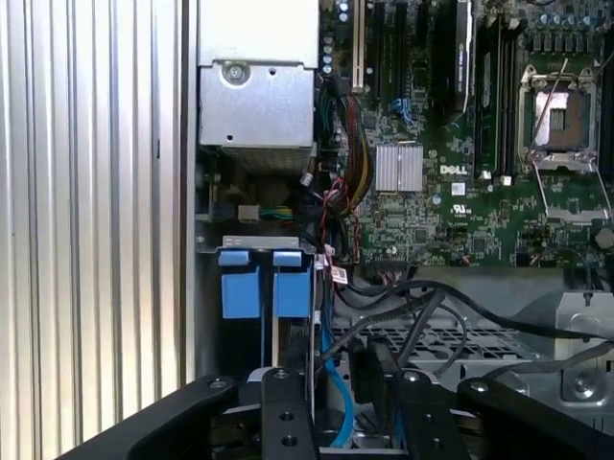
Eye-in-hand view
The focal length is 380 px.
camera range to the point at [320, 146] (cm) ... 35
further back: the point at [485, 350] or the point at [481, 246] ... point at [481, 246]
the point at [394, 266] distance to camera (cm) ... 36
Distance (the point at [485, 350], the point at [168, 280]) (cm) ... 29
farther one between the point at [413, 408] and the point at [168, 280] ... point at [168, 280]
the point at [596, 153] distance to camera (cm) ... 36
